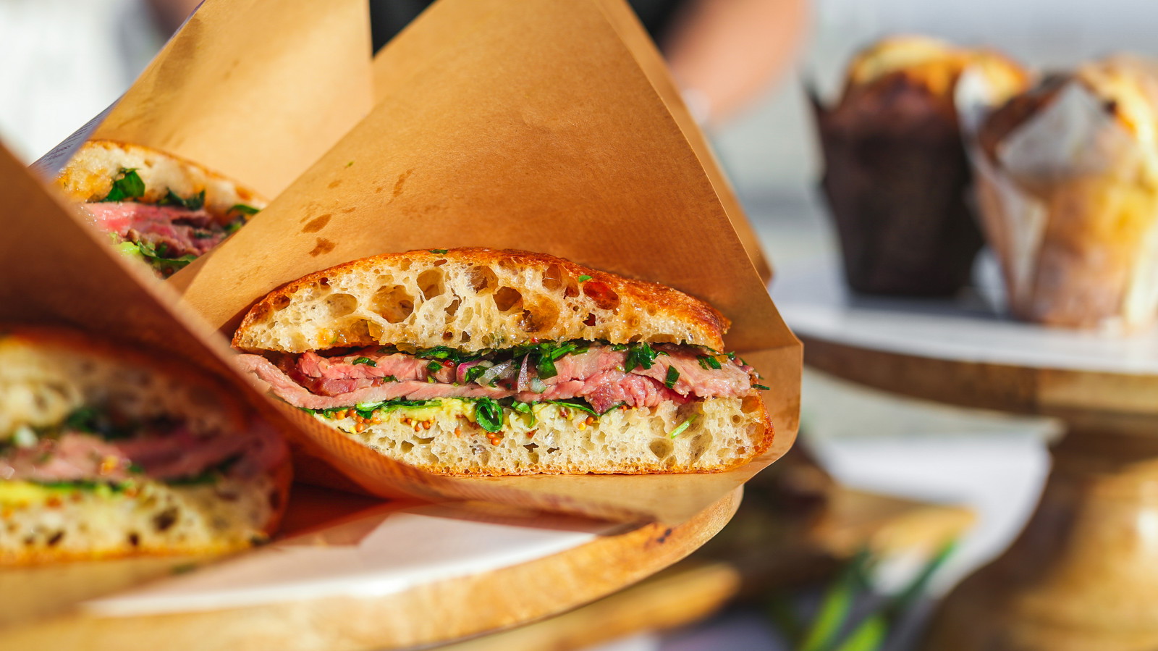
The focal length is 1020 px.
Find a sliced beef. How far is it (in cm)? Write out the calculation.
Location: (449, 380)
Opposite edges: (241, 366), (752, 380)
Size in the image = sqrt((752 - 241)^2 + (380 - 366)^2) = 511 px
Actual size ≈ 11.6 cm
Distance from the camera = focal length * actual size / size in the image = 1020 * 11.6 / 511 = 23.2 cm
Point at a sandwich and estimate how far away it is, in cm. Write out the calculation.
Location: (506, 364)
Opposite edges: (237, 332), (761, 401)
Size in the image = sqrt((761 - 237)^2 + (401 - 332)^2) = 529 px
Actual size ≈ 11.9 cm
Distance from the camera = focal length * actual size / size in the image = 1020 * 11.9 / 529 = 22.9 cm
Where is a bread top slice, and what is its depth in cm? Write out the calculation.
Location: (472, 303)
Opposite edges: (247, 314), (716, 311)
Size in the image = sqrt((716 - 247)^2 + (314 - 311)^2) = 469 px
Actual size ≈ 10.6 cm
Distance from the camera = focal length * actual size / size in the image = 1020 * 10.6 / 469 = 23.1 cm
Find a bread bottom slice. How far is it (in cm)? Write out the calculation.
Location: (567, 438)
Opposite edges: (318, 417), (769, 434)
Size in the image = sqrt((769 - 318)^2 + (434 - 417)^2) = 451 px
Actual size ≈ 10.0 cm
Distance from the camera = focal length * actual size / size in the image = 1020 * 10.0 / 451 = 22.6 cm
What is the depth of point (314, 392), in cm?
22.9
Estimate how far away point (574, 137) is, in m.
0.210
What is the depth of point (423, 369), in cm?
23.4
